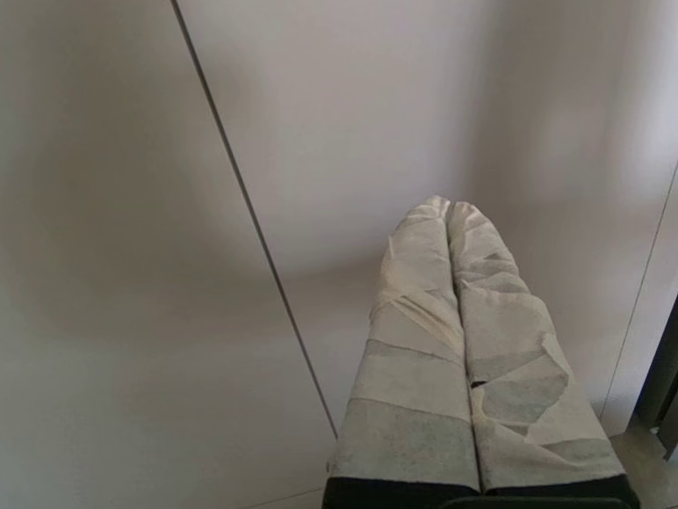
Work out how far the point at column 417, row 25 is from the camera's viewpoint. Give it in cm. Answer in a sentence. The estimated depth of the point at column 417, row 25 from the camera is 44.5 cm.
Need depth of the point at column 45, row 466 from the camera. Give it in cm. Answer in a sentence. The camera sees the point at column 45, row 466 at a depth of 78.8 cm.
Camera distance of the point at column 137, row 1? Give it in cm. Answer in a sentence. The camera depth at the point at column 137, row 1 is 40.2 cm.
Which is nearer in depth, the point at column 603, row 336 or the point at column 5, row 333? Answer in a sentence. Between the point at column 5, row 333 and the point at column 603, row 336, the nearer to the camera turns out to be the point at column 5, row 333.
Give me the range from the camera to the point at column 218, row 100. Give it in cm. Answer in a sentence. The point at column 218, row 100 lies at roughly 46.3 cm from the camera.
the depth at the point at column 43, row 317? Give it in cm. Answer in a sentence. The distance between the lens and the point at column 43, row 317 is 59.6 cm.
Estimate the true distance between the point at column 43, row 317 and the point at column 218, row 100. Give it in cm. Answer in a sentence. The distance separating the point at column 43, row 317 and the point at column 218, row 100 is roughly 30.1 cm.
